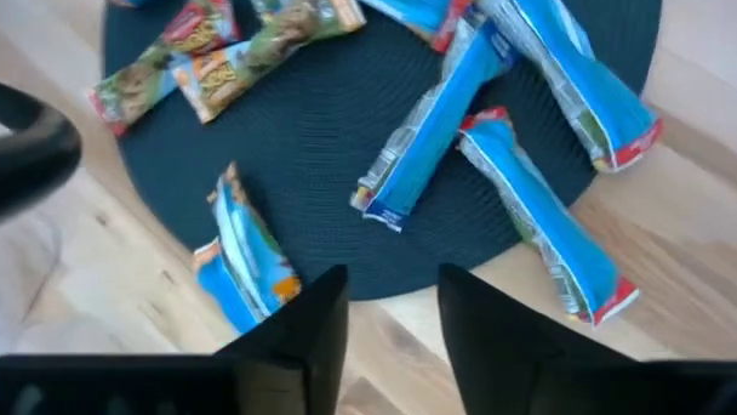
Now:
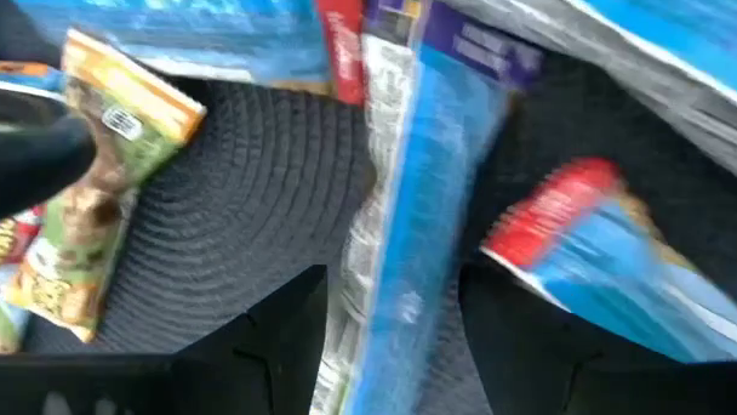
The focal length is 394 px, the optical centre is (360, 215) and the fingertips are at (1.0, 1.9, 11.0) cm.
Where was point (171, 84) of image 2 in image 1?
[356, 1]
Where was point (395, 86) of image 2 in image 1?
[463, 45]
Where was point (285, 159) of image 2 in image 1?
[393, 63]
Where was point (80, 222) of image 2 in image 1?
[277, 43]
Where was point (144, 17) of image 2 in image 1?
out of view
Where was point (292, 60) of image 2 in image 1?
[426, 17]
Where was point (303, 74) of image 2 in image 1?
[425, 26]
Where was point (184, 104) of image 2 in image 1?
[356, 14]
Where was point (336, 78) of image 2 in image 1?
[438, 36]
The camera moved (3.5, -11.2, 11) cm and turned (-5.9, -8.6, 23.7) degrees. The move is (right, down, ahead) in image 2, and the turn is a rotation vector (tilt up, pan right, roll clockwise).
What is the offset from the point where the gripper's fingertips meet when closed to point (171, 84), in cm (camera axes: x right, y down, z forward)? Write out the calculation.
Match in image 1: (356, 1)
Lens distortion: small
With the camera's turn undone = (356, 1) rotated by (5.9, 8.6, -23.7) degrees = (316, -43)
Shift in x = 316 - 171 = 145 px
Pixels from centre = 316 - 360 = -44 px
Depth = (focal length * move right - pixels from centre * move ahead) / shift = (394 * 3.5 - (-44) * 11) / 145 = (1379 - (-484)) / 145 = 1863 / 145 = 12.8 cm
Right of the camera = (x - centre x) * depth / focal length = (171 - 360) * 12.8 / 394 = -6.1 cm
Down from the camera = (y - centre y) * depth / focal length = (84 - 215) * 12.8 / 394 = -4.3 cm
Offset = (right, down, depth) - fingertips = (-6.1, -4.3, 12.8) - (1.0, 1.9, 11.0) = (-7.1, -6.2, 1.8) cm
Between the fingers? no
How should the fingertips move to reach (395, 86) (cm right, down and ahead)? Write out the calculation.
Match in image 1: (463, 45)
Lens distortion: small
With the camera's turn undone = (463, 45) rotated by (5.9, 8.6, -23.7) degrees = (440, -56)
Shift in y = -56 - 86 = -142 px
Pixels from centre = -56 - 215 = -271 px
Depth = (focal length * move down - pixels from centre * move ahead) / shift = (394 * (-11.2) - (-271) * 11) / (-142) = (-4412.8 - (-2981)) / (-142) = -1431.8 / (-142) = 10.1 cm
Right of the camera = (x - centre x) * depth / focal length = (395 - 360) * 10.1 / 394 = 0.9 cm
Down from the camera = (y - centre y) * depth / focal length = (86 - 215) * 10.1 / 394 = -3.3 cm
Offset = (right, down, depth) - fingertips = (0.9, -3.3, 10.1) - (1.0, 1.9, 11.0) = (-0.1, -5.2, -0.9) cm
Between the fingers? no
